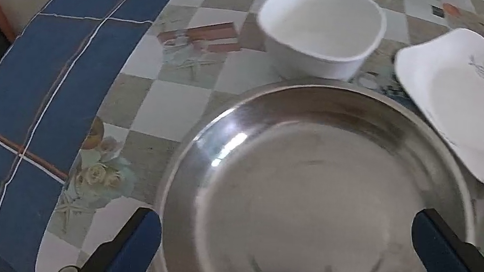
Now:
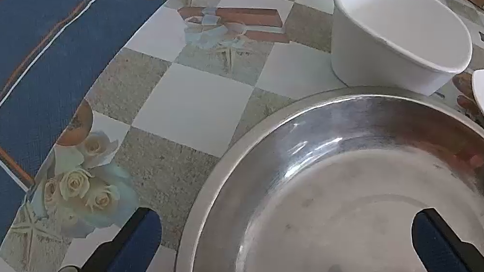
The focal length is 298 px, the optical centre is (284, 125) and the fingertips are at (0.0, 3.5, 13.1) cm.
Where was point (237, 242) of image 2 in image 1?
[195, 201]
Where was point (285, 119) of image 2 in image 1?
[220, 115]
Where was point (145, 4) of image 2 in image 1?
[132, 34]
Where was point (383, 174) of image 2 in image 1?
[309, 145]
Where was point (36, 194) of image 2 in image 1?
[70, 184]
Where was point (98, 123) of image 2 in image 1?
[108, 130]
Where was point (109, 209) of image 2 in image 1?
[119, 186]
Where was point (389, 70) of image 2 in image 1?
[302, 66]
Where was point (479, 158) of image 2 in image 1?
[395, 128]
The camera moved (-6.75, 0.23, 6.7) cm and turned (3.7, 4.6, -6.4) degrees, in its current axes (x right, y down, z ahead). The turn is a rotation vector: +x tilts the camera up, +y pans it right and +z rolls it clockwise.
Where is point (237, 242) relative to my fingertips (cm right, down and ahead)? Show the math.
In image 1: (195, 201)
Lens distortion: small
Without the rotation = (195, 201) rotated by (-3.7, -4.6, 6.4) degrees = (157, 212)
Parallax in x = 157 − 237 = -80 px
Pixels from centre = 157 − 284 = -127 px
Depth = (focal length × move right − pixels from centre × move ahead) / parallax = (298 × (-6.75) − (-127) × 6.7) / (-80) = (-2011.5 − (-850.9)) / (-80) = -1160.6 / (-80) = 14.5 cm
Right of the camera ≈ -2.4 cm
Down from the camera ≈ 6.1 cm
From the fingertips = (right, down, depth) − fingertips = (-2.4, 6.1, 14.5) − (0.0, 3.5, 13.1) = (-2.4, 2.6, 1.4) cm
Between the fingers? no
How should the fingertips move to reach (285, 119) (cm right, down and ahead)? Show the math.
In image 1: (220, 115)
Lens distortion: small
Without the rotation = (220, 115) rotated by (-3.7, -4.6, 6.4) degrees = (195, 126)
Parallax in x = 195 − 285 = -90 px
Pixels from centre = 195 − 284 = -89 px
Depth = (focal length × move right − pixels from centre × move ahead) / parallax = (298 × (-6.75) − (-89) × 6.7) / (-90) = (-2011.5 − (-596.3)) / (-90) = -1415.2 / (-90) = 15.7 cm
Right of the camera = (x − centre x) × depth / focal length = (285 − 284) × 15.7 / 298 = 0.1 cm
Down from the camera = (y − centre y) × depth / focal length = (119 − 125) × 15.7 / 298 = -0.3 cm
From the fingertips = (right, down, depth) − fingertips = (0.1, -0.3, 15.7) − (0.0, 3.5, 13.1) = (0.1, -3.8, 2.6) cm
Between the fingers? no
